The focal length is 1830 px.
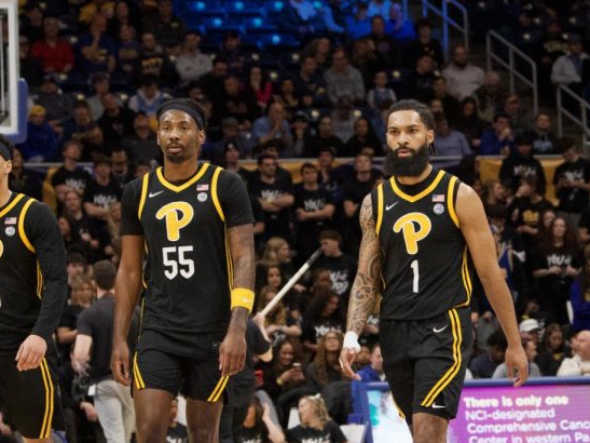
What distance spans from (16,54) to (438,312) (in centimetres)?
819

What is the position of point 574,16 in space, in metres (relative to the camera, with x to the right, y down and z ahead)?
(4.21, -3.09, 27.39)

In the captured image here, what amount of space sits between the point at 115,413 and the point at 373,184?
20.5ft

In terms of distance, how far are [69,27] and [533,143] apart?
6390 mm

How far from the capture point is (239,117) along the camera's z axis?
23100 mm

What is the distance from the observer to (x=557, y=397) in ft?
60.1

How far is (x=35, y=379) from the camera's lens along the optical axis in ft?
29.6

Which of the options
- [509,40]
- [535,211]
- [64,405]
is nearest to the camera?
[64,405]

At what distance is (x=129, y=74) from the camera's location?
2361 cm

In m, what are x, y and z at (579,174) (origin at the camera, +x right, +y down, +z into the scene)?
(3.48, -0.58, 22.18)

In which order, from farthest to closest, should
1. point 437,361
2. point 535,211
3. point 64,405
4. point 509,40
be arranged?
point 509,40, point 535,211, point 64,405, point 437,361

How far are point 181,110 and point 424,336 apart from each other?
1608 millimetres

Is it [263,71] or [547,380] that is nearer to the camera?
[547,380]

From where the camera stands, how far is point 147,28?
80.6 ft

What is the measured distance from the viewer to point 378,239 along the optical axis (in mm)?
8743

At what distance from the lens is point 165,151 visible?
8903mm

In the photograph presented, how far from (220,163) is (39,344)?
42.1ft

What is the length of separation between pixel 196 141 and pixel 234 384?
6235 millimetres

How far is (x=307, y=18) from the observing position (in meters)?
26.1

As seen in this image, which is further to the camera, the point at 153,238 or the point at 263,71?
the point at 263,71

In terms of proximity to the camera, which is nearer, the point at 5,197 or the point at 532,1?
the point at 5,197

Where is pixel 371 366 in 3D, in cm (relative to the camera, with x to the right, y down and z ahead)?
(79, 149, 1873)

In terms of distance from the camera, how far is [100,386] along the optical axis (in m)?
16.1
